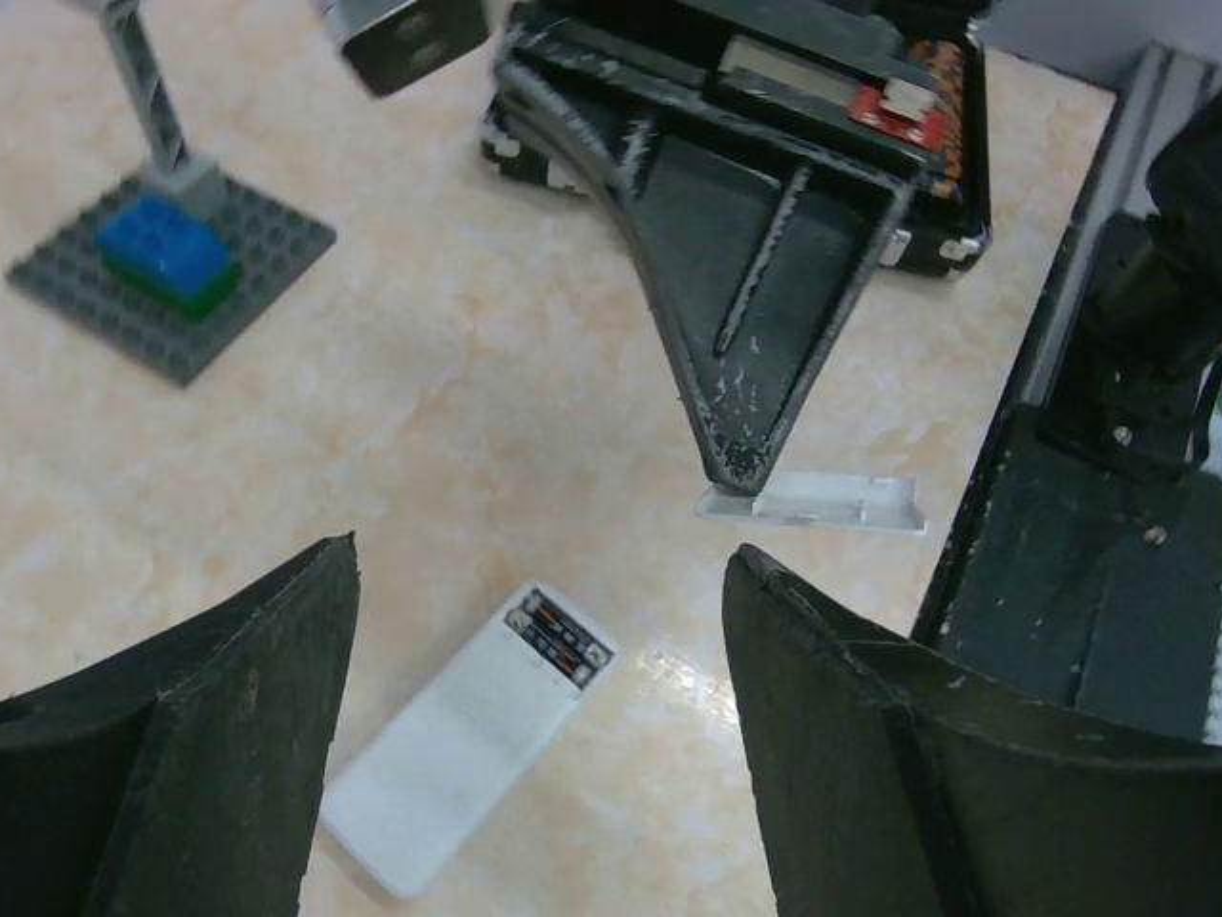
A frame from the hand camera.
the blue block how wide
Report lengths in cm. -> 3.9 cm.
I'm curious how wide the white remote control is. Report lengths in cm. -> 5.2 cm.
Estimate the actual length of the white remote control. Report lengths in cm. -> 13.1 cm.
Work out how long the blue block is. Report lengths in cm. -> 6.1 cm.
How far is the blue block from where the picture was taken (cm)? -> 40.9 cm.
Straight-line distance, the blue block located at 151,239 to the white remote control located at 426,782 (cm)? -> 29.2 cm.
